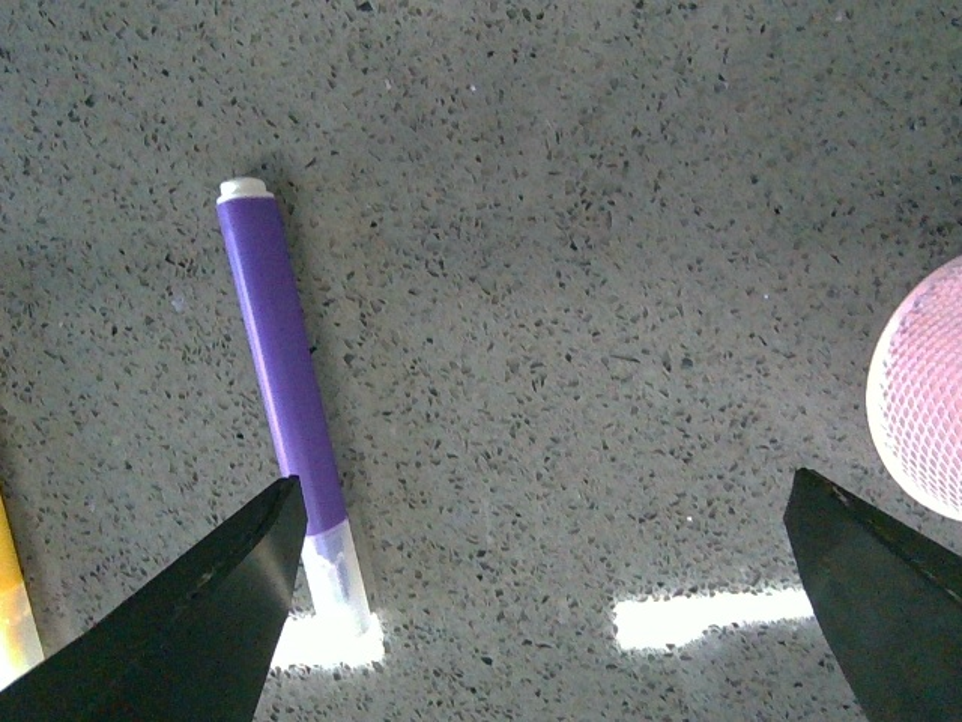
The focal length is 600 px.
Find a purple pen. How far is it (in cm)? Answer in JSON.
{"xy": [283, 381], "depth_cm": 16.3}
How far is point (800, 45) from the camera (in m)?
0.157
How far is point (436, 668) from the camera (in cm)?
18.2
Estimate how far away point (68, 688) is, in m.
0.058
